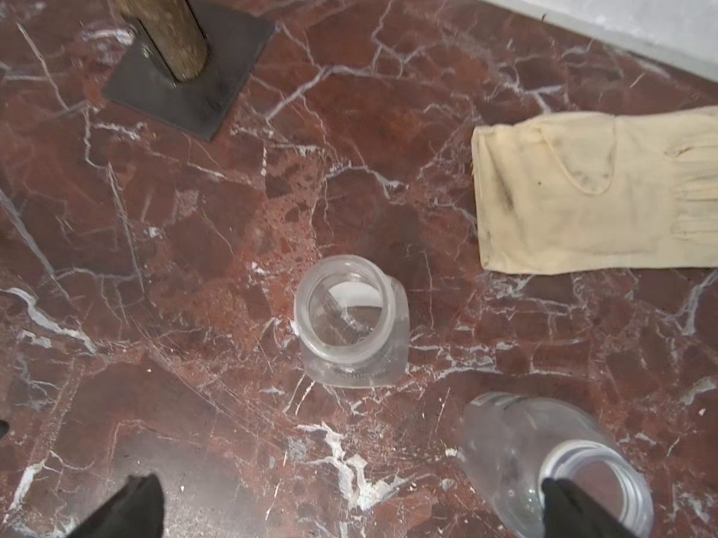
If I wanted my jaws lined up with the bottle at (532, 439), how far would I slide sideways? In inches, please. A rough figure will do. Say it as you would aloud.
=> right: four inches
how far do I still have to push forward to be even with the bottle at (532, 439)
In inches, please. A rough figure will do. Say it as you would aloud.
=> three inches
